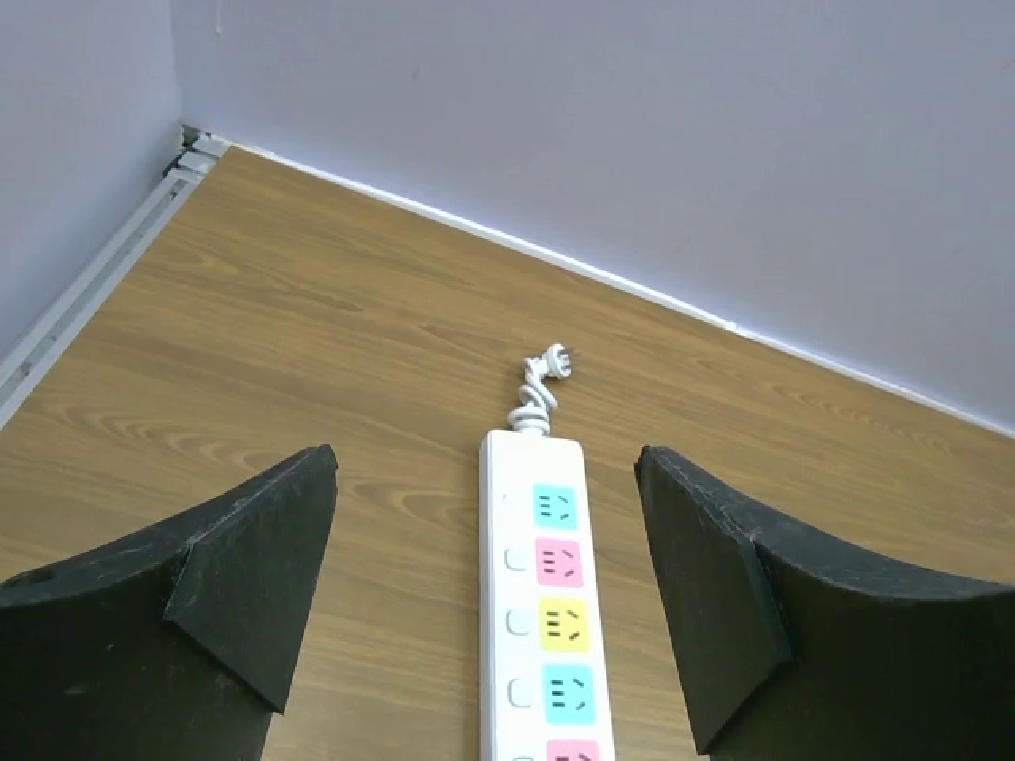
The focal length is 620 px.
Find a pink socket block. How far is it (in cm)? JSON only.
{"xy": [559, 555], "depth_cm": 43.0}
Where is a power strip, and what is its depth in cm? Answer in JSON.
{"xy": [544, 698], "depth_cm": 37.3}
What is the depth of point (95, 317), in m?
0.449
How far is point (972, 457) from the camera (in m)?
0.712
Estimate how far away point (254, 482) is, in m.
0.119
